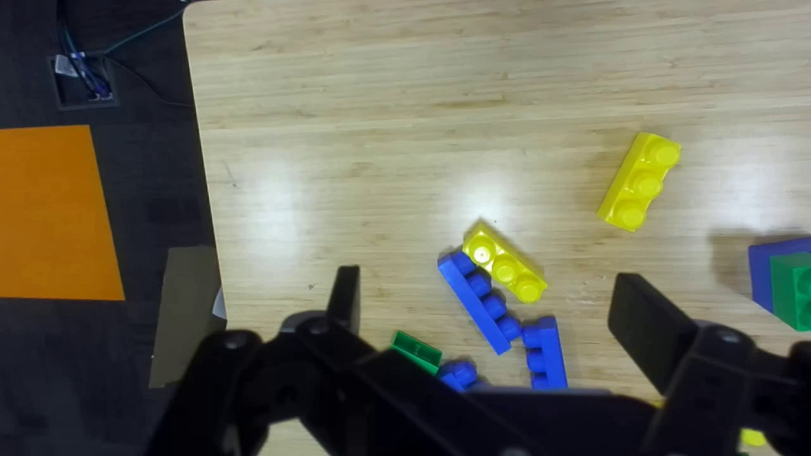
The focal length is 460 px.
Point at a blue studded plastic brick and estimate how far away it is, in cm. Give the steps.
Pixel: (542, 337)
Opposite edges: (527, 357), (561, 351)
Size in the image = sqrt((561 - 527)**2 + (357 - 351)**2) = 35 px
Actual size ~ 3.7 cm
Distance from the camera = focal length * actual size / size in the image = 460 * 3.7 / 35 = 48.6 cm
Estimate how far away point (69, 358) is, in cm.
201.7
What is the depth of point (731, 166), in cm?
47.9
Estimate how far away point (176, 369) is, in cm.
141.3
